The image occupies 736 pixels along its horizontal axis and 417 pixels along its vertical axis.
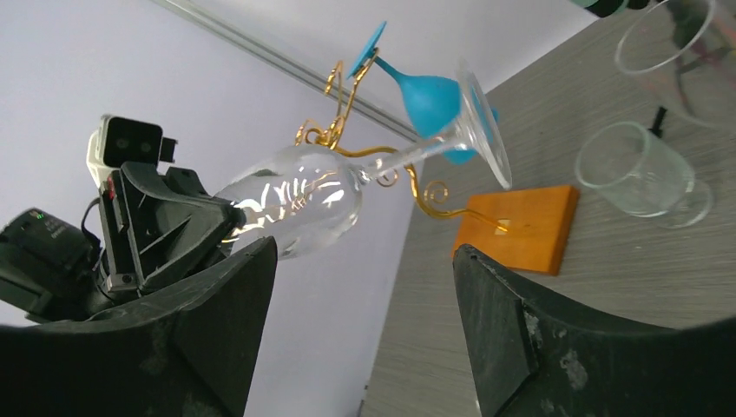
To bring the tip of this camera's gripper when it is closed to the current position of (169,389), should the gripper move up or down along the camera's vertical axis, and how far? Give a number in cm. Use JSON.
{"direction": "down", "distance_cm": 1.8}

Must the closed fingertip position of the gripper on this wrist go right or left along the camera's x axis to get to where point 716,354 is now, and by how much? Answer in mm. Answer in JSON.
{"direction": "right", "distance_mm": 42}

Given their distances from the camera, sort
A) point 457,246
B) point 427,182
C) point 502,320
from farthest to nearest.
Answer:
point 427,182 → point 457,246 → point 502,320

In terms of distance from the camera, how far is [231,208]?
0.739 ft

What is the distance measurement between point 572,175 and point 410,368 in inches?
16.50

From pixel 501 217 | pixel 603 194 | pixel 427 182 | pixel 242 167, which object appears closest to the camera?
pixel 603 194

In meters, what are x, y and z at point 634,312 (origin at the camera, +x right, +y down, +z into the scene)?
(0.267, 0.104, 0.376)

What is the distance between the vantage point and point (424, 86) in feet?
1.39

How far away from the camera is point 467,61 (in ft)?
2.57

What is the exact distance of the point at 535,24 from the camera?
66.4 centimetres

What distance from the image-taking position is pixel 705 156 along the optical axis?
14.79 inches

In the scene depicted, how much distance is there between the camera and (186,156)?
77.3 centimetres

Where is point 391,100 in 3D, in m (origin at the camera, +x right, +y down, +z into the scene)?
(0.053, -0.281, 0.964)

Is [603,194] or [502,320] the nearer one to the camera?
[502,320]

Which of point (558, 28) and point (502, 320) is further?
point (558, 28)

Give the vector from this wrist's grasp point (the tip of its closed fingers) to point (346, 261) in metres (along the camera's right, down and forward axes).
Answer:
(-0.053, 0.106, 0.746)

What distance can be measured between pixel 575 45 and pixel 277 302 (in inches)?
29.18

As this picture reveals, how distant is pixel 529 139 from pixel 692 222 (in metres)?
0.30

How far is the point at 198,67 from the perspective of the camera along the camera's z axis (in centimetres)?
82.1

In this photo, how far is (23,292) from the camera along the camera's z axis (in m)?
0.29

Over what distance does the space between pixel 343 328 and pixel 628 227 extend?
2.024ft

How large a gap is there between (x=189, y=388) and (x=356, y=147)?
3.003 ft

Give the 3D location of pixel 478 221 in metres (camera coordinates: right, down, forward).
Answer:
(0.182, 0.021, 0.629)

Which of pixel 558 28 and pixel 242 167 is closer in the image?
pixel 558 28

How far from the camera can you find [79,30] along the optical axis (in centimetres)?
72.4

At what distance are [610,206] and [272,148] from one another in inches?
26.65

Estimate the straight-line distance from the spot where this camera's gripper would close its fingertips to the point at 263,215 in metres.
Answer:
0.09
